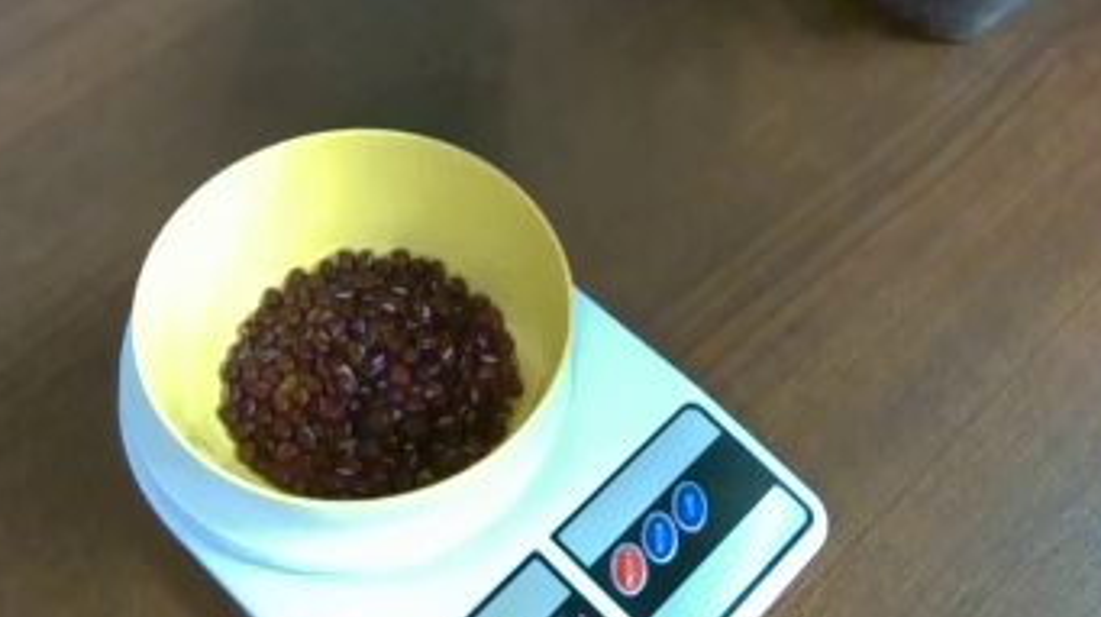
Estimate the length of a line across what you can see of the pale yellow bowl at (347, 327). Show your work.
Actual size ≈ 12.0 cm
Edges: (133, 323), (573, 323)
Size in the image = 573 - 133 = 440 px
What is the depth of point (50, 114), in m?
0.421
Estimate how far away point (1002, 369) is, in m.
0.380
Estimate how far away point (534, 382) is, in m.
0.312
